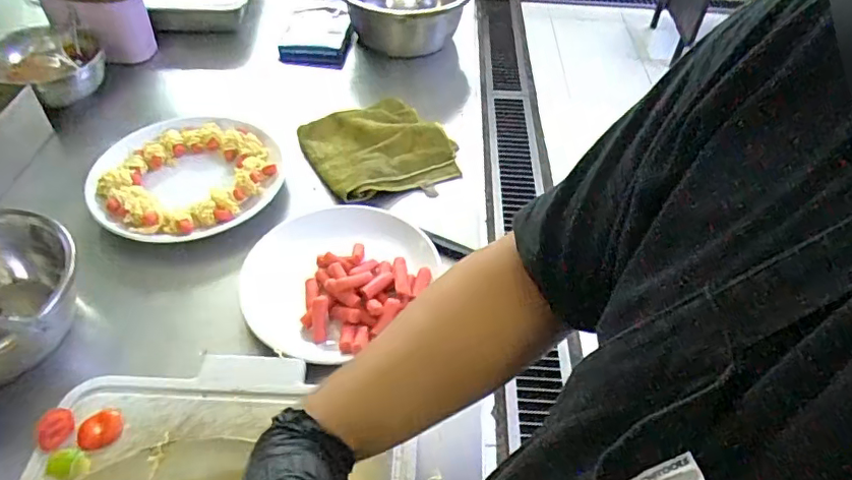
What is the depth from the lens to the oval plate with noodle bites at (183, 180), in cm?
81.4
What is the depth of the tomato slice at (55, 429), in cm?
53.0
